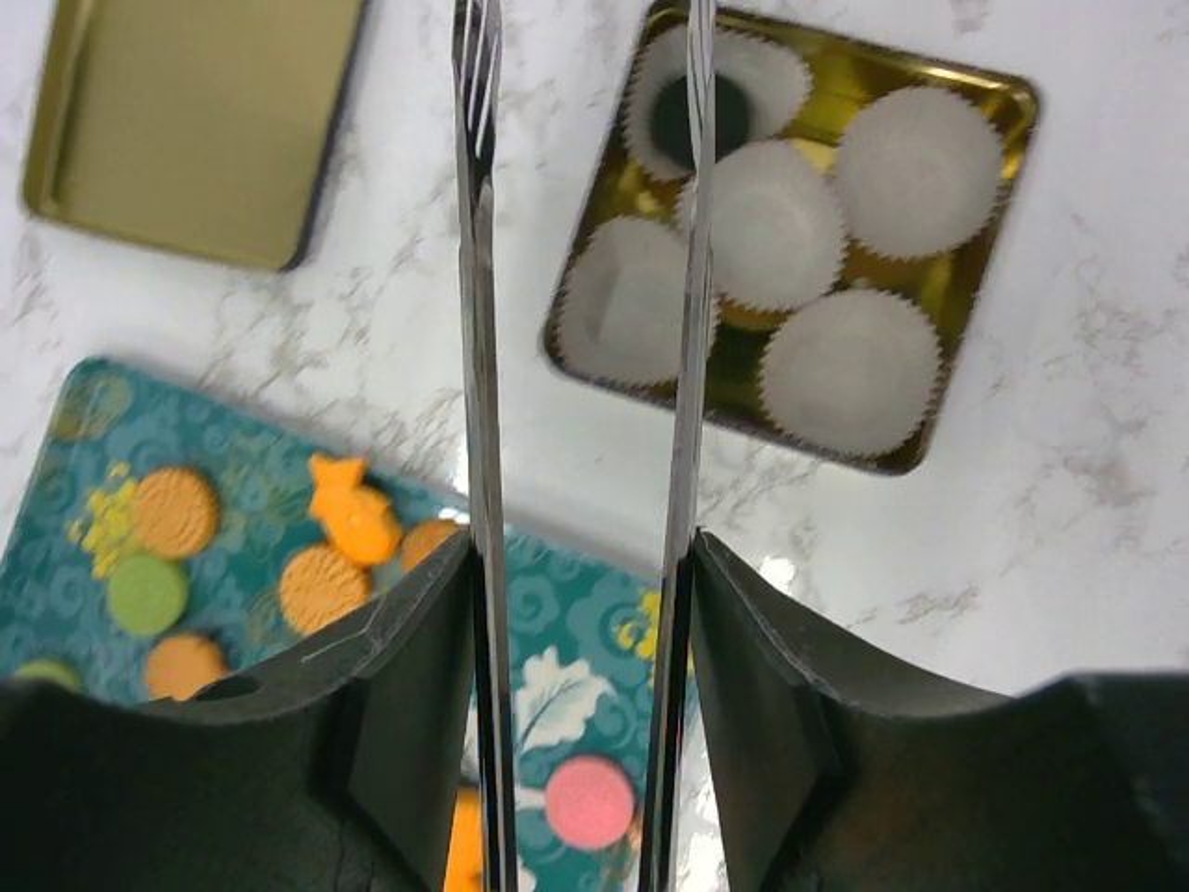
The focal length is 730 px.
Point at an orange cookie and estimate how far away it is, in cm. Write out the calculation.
Location: (175, 502)
Edges: (175, 467), (175, 558)
Size in the image = 558 - 467 = 91 px
Physical size ~ 4.8 cm
Distance = focal length * physical size / size in the image = 730 * 4.8 / 91 = 38.5 cm
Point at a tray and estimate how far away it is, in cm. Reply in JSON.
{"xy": [188, 116], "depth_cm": 39.9}
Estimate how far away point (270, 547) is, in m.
0.387
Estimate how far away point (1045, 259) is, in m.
0.337
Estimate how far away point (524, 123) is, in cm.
37.4
